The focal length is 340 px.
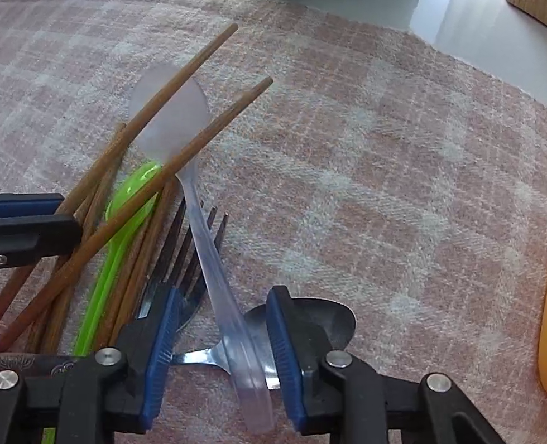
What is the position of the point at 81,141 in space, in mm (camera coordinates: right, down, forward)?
(-102, -43, 159)

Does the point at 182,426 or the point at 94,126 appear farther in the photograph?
the point at 94,126

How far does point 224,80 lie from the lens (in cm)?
16.6

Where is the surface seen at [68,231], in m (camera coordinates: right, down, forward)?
(-0.081, 0.005, 0.120)

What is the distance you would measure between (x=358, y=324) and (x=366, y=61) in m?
0.134

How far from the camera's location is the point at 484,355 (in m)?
0.123

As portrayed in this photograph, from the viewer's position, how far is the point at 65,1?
8.01 inches

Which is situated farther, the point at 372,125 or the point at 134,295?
the point at 372,125

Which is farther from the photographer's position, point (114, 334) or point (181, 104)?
point (181, 104)

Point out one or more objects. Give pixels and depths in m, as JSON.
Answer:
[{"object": "counter cloth", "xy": [383, 178], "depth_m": 0.148}]

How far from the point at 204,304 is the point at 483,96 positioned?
184mm

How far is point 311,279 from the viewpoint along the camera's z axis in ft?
0.446

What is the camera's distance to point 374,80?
164mm

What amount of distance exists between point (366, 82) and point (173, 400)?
17.4 cm

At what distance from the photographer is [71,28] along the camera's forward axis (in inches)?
7.47

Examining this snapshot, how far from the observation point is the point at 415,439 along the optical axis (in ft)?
0.213

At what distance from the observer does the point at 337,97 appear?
0.529ft

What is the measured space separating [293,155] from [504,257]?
11.3 cm
